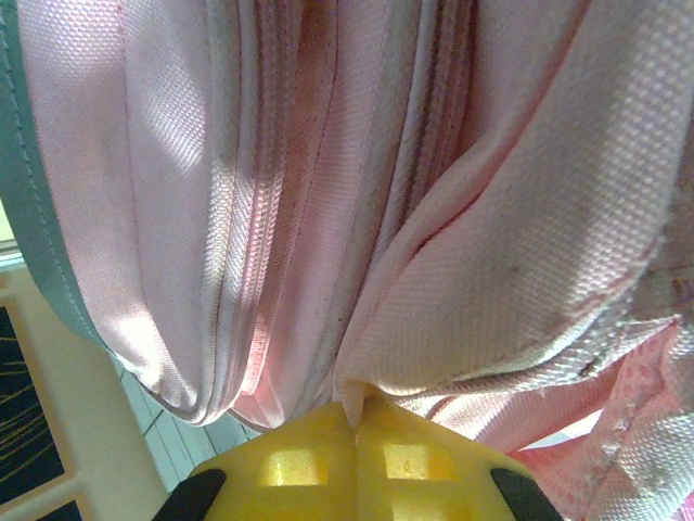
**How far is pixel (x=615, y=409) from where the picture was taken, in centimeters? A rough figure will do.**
approximately 8 cm

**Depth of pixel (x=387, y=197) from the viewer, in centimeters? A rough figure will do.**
approximately 9 cm

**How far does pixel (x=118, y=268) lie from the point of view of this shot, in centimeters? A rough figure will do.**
approximately 13 cm

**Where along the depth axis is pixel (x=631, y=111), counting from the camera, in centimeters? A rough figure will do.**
approximately 5 cm

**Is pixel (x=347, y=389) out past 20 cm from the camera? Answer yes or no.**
no

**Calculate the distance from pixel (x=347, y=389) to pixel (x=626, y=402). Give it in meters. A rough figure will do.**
approximately 0.05 m

